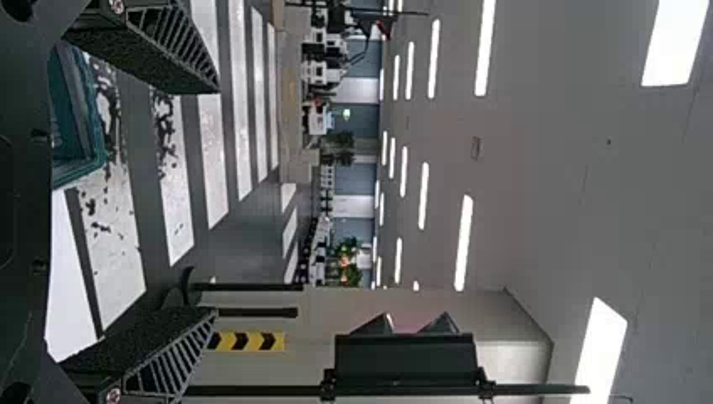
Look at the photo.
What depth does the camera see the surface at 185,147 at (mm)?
2739 millimetres
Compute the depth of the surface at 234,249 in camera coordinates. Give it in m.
4.002 metres
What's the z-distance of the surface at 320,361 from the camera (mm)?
2560 millimetres
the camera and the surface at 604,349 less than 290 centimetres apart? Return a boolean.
True
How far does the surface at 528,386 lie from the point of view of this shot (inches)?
68.5 inches
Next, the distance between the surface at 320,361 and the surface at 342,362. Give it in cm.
84.5 centimetres
